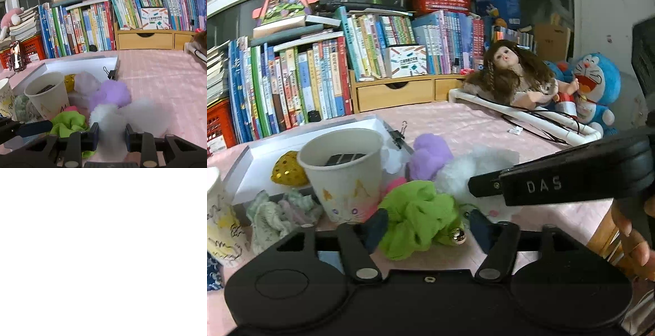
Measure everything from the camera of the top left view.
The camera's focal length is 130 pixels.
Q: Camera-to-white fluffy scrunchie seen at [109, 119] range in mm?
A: 121 mm
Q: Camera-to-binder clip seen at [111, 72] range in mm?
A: 323 mm
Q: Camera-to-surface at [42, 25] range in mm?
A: 572 mm
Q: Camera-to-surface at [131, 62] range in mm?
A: 442 mm
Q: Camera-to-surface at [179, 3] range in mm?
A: 427 mm
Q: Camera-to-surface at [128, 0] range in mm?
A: 515 mm
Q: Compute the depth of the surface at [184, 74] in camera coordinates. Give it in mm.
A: 326 mm
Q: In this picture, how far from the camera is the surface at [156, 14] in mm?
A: 474 mm
